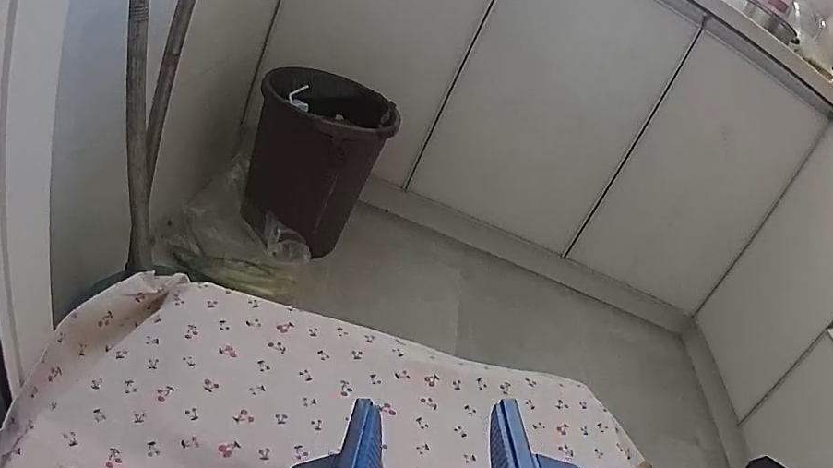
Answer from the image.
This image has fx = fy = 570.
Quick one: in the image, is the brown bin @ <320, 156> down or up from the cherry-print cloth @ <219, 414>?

Up.

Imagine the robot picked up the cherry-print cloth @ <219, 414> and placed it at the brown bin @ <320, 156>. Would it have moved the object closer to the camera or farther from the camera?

Farther.

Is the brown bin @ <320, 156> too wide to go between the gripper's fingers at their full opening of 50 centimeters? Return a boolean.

False

